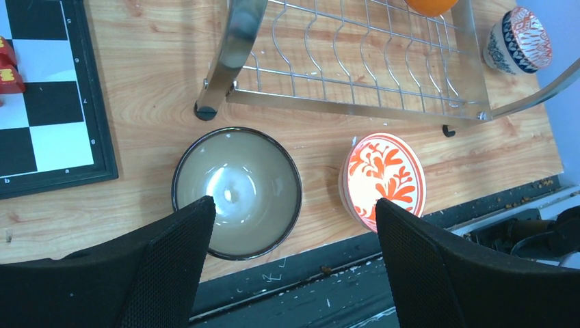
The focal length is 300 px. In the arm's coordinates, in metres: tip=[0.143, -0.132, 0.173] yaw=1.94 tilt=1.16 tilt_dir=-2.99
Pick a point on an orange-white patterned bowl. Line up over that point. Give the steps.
Orange-white patterned bowl: pixel (381, 171)
Going straight down, the gripper lands at: (223, 218)
Gap right in the image ≈ 0.190 m
Gap up in the image ≈ 0.068 m
Image right, in the arm's axes = (cos(yaw), sin(yaw)) = (cos(1.94), sin(1.94)) = (-0.361, 0.933)
Image up, in the arm's axes = (-sin(yaw), cos(yaw)) = (-0.933, -0.361)
Move = gap right × image right + gap up × image up = 0.190 × (-0.361, 0.933) + 0.068 × (-0.933, -0.361) = (-0.132, 0.153) m
New position = tip + move = (0.143, -0.132) + (-0.132, 0.153) = (0.011, 0.021) m
Distance to move = √((-0.132)² + 0.153²) = 0.202 m
Lined up to begin with (within 0.02 m)? 0.202 ≥ 0.02, so no
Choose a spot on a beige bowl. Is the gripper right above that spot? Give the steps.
Beige bowl: pixel (236, 167)
Going straight down, the gripper lands at: (223, 218)
Gap right in the image ≈ 0.008 m
Gap up in the image ≈ 0.051 m
Image right, in the arm's axes = (cos(yaw), sin(yaw)) = (cos(1.94), sin(1.94)) = (-0.361, 0.933)
Image up, in the arm's axes = (-sin(yaw), cos(yaw)) = (-0.933, -0.361)
Move = gap right × image right + gap up × image up = 0.008 × (-0.361, 0.933) + 0.051 × (-0.933, -0.361) = (-0.050, -0.011) m
New position = tip + move = (0.143, -0.132) + (-0.050, -0.011) = (0.093, -0.143) m
Distance to move = √((-0.050)² + (-0.011)²) = 0.051 m
Lined up (within 0.02 m)? 0.051 ≥ 0.02, so no
